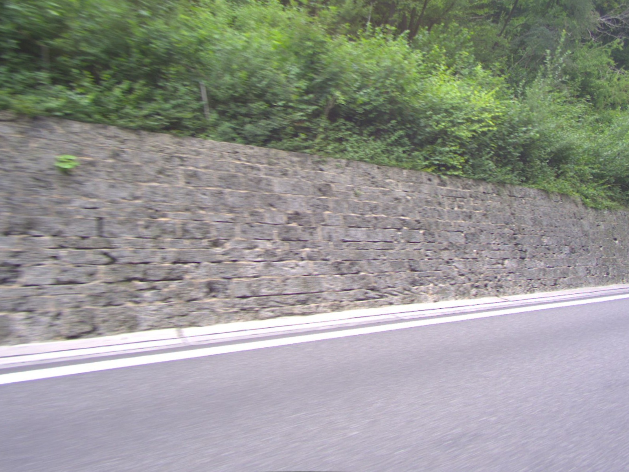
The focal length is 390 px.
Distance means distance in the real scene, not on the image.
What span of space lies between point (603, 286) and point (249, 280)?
1209 cm

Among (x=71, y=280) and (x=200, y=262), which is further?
(x=200, y=262)

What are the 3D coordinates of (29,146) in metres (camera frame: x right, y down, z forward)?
(-4.02, -1.21, 5.38)

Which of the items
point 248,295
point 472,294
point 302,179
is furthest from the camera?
point 472,294

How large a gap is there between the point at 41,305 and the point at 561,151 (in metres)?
15.2

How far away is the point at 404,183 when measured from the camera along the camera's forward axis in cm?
924

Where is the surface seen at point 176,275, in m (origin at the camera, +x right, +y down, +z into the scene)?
(-2.17, 0.60, 6.03)

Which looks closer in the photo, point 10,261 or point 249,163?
point 10,261

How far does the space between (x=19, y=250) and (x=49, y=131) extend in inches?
69.1

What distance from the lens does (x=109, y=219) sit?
5707mm

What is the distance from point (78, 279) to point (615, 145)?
18.3 meters

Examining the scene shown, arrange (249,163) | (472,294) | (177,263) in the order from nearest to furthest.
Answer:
(177,263)
(249,163)
(472,294)

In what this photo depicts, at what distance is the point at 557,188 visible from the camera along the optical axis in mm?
13184

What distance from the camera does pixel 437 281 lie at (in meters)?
9.05

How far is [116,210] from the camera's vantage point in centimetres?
577

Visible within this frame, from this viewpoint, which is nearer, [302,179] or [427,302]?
[302,179]

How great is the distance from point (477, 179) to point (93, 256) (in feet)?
31.1

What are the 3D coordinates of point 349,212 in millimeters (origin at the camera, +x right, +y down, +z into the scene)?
(724, -463, 8122)

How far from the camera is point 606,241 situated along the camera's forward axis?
14.2 m

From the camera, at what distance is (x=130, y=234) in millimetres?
5825

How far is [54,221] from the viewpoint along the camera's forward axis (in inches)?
210

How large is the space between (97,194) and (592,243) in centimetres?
1508

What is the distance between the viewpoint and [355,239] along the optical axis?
805cm
